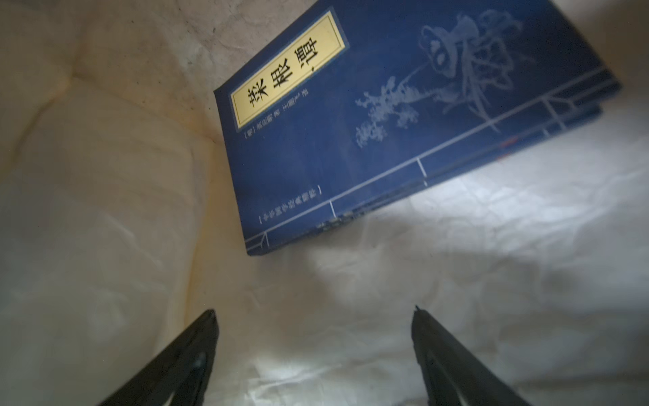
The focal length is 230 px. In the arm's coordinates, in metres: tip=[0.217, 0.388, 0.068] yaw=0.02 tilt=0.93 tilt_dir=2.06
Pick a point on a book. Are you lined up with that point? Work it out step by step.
Book: pixel (386, 122)
Going straight down, the gripper lands at: (365, 314)
Offset right in the picture ≈ 0.033 m
Offset up in the picture ≈ 0.091 m
Picture right, in the arm's axes = (cos(yaw), sin(yaw)) = (cos(0.02), sin(0.02)) = (1.000, 0.020)
Picture up, in the arm's axes = (-sin(yaw), cos(yaw)) = (-0.020, 1.000)
Move = offset right · picture right + offset up · picture up = 0.033 · (1.000, 0.020) + 0.091 · (-0.020, 1.000) = (0.031, 0.092) m
Goal = tip + move = (0.217, 0.388) + (0.031, 0.092) = (0.248, 0.480) m
Distance to move = √(0.031² + 0.092²) = 0.097 m
Lined up (within 0.02 m)? 0.097 ≥ 0.02, so no
